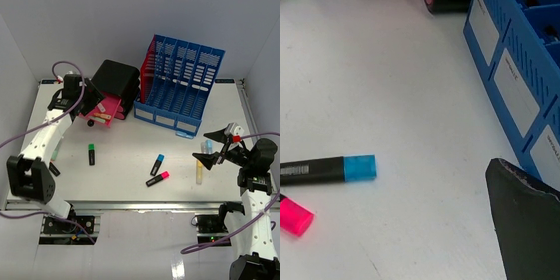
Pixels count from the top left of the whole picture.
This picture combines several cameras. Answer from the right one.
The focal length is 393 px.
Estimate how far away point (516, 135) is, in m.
0.424
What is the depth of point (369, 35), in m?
0.531
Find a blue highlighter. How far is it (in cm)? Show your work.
Pixel: (322, 170)
Edge pixels: (322, 158), (323, 182)
Apparent span = √((323 − 322)² + (182 − 158)²) = 24 px
Actual span ≈ 2.4 cm
Depth = focal length × actual span ÷ apparent span = 393 × 2.4 ÷ 24 = 39.3 cm
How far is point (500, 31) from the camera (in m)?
0.426
